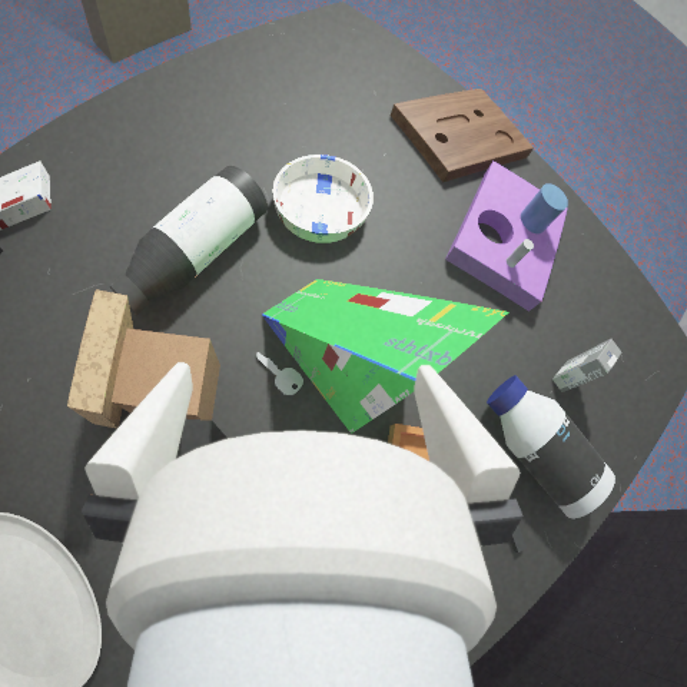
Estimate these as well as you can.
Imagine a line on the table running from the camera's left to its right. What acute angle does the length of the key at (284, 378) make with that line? 40 degrees
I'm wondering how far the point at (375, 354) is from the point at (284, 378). 12.7 centimetres
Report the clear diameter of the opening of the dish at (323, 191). 7.7 centimetres
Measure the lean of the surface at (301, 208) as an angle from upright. 90 degrees
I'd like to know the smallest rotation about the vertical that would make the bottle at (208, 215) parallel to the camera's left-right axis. 51 degrees
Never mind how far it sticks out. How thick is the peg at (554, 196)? 2.7 centimetres
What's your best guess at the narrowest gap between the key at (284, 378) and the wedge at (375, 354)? 0.4 centimetres
